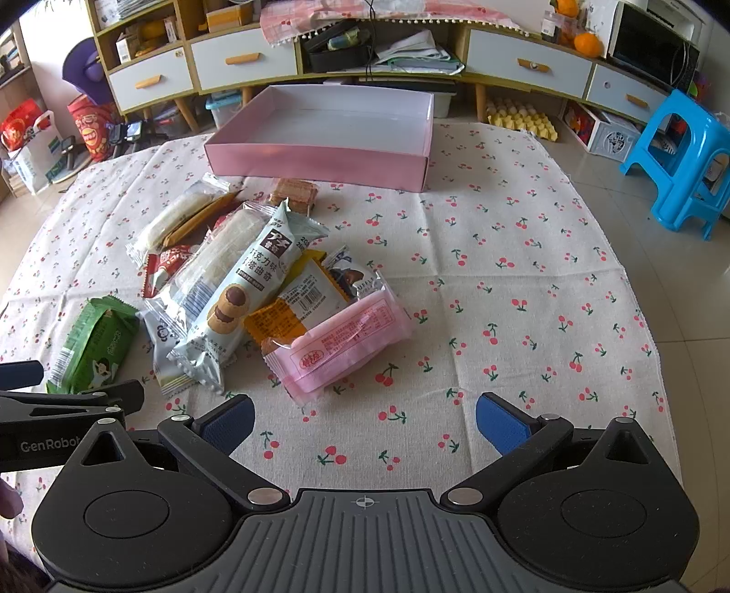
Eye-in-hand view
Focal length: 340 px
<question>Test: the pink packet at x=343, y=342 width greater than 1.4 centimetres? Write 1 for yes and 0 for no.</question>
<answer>1</answer>
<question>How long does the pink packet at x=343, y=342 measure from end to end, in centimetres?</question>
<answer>9.3</answer>
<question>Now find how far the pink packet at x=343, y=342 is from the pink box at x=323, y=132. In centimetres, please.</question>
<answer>33.5</answer>
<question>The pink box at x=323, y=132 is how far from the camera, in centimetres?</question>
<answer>41.3</answer>
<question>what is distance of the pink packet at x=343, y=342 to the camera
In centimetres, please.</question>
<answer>21.3</answer>
